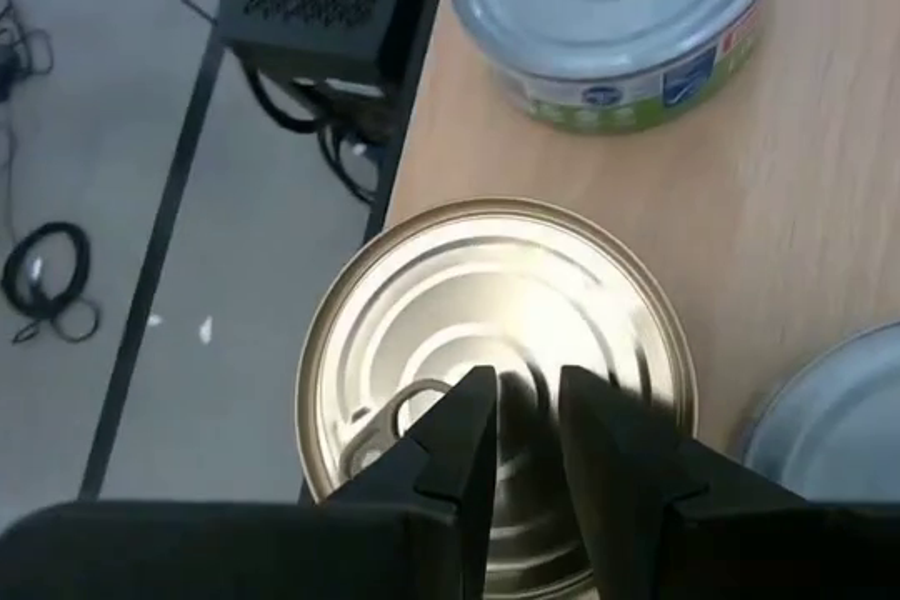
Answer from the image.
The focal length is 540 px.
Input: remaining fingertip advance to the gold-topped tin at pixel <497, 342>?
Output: Approx. 0.3 inches
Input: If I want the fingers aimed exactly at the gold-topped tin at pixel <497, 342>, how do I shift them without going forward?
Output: Left: 0.2 inches / up: 0.4 inches
